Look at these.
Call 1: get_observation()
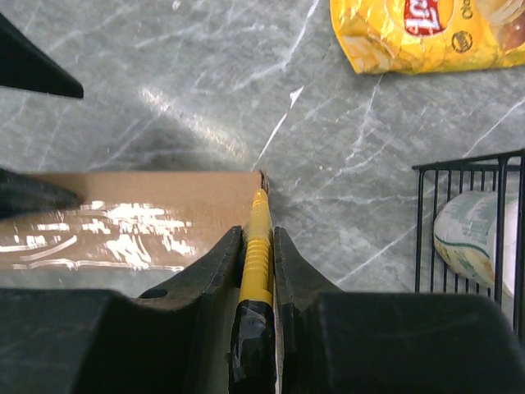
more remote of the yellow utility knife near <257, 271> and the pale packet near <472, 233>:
the pale packet
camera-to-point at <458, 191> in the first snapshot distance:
38 cm
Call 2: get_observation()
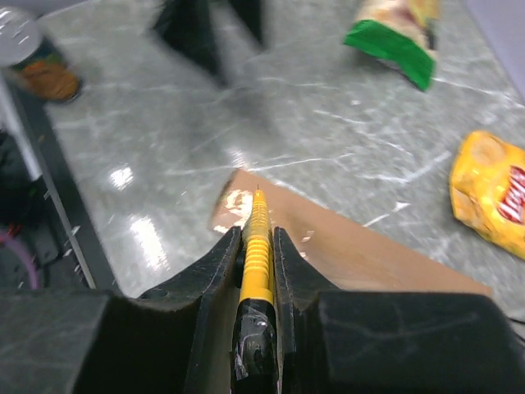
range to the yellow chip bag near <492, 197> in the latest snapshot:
48 cm
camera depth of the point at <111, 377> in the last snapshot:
3 cm
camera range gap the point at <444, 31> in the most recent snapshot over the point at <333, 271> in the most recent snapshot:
27 cm
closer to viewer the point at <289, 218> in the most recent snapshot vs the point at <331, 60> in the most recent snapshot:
the point at <289, 218> in the most recent snapshot
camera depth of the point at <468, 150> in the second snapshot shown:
50 cm
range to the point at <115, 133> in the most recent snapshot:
47 cm
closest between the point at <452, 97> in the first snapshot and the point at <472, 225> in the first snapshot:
the point at <472, 225> in the first snapshot
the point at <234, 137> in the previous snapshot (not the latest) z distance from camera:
38 cm
